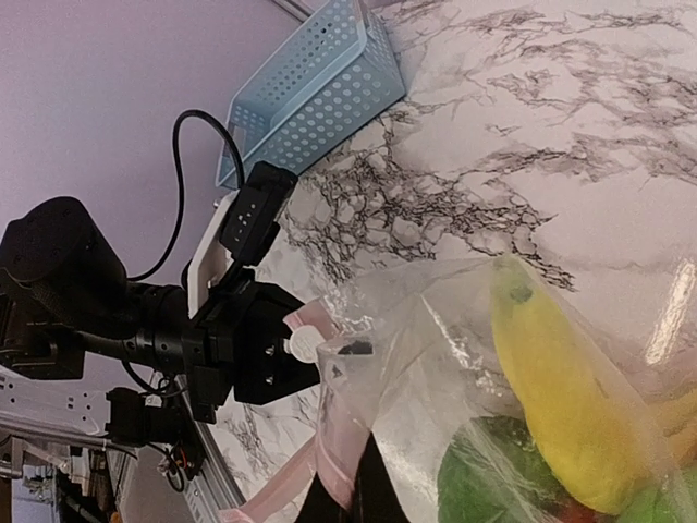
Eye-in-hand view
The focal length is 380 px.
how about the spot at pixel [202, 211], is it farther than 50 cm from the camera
Yes
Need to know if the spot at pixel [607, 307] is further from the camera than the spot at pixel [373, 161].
No
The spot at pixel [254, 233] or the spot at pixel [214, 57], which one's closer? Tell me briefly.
The spot at pixel [254, 233], I think.
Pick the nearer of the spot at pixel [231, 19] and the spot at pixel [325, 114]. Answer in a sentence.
It's the spot at pixel [325, 114].
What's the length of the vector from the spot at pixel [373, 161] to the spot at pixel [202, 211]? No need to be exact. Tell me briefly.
approx 40 cm
